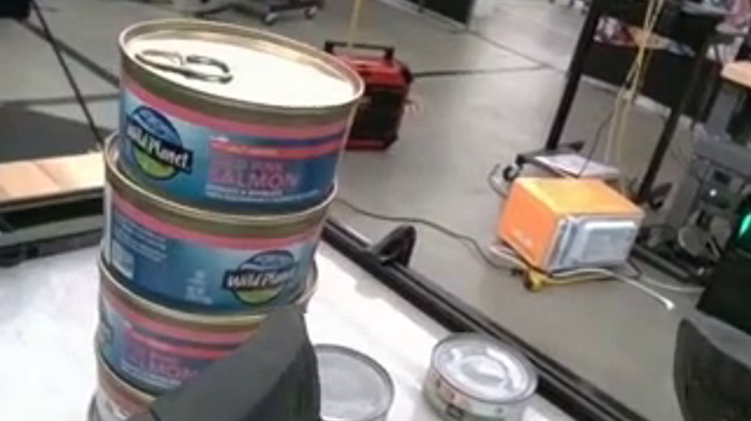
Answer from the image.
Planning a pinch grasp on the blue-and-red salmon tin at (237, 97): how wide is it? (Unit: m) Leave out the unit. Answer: 0.08
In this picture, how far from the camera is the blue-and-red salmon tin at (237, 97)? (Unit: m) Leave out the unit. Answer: 0.25
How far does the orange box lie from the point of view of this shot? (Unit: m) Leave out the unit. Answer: 2.72
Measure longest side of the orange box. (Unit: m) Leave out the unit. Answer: 0.54
